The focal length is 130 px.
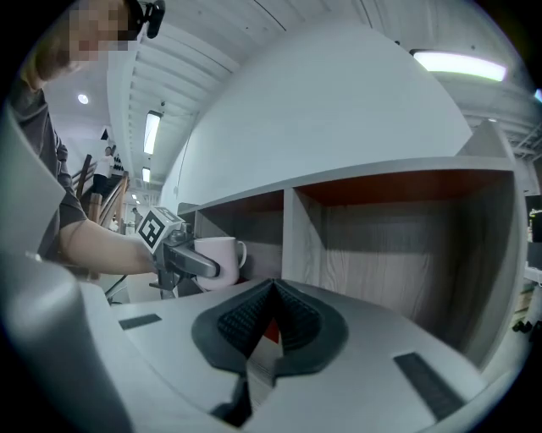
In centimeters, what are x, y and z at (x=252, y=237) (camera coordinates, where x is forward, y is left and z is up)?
(37.1, 5.8, -6.3)

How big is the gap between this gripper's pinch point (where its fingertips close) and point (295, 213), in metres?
0.077

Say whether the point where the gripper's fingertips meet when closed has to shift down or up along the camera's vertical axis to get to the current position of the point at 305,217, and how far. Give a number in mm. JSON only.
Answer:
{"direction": "up", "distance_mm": 51}

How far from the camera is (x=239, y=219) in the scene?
424mm

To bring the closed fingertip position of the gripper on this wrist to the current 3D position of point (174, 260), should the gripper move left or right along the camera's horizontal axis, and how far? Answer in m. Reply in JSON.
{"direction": "left", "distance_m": 0.162}

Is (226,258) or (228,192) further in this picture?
(228,192)

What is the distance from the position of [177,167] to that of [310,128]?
7.250ft

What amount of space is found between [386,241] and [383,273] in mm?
56

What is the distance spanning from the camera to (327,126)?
25.9 centimetres

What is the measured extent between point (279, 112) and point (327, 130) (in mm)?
214

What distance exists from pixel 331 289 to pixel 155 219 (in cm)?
35.8

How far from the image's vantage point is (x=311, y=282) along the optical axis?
179mm

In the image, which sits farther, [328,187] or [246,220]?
[246,220]

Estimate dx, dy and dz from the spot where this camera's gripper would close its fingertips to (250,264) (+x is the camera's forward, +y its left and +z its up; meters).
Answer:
(0.260, 0.060, -0.092)

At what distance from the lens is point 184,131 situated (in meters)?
1.844

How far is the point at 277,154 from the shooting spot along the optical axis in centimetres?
35.3

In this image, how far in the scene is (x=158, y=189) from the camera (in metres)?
3.786

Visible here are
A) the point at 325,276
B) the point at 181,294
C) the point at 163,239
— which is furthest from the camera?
the point at 181,294

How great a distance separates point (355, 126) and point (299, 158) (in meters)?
0.151

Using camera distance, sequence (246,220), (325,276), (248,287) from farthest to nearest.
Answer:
1. (246,220)
2. (325,276)
3. (248,287)

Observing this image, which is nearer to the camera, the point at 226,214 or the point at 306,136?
the point at 306,136

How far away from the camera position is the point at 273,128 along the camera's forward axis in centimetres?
37.7

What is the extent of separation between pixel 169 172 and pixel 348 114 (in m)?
3.574

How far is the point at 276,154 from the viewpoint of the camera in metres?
0.356

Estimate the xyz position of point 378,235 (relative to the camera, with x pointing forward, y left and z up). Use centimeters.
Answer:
(18.1, -18.2, -3.3)

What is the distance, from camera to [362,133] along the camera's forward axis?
20.8 cm

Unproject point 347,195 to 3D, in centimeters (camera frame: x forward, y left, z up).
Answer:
(16.2, -10.4, 2.8)
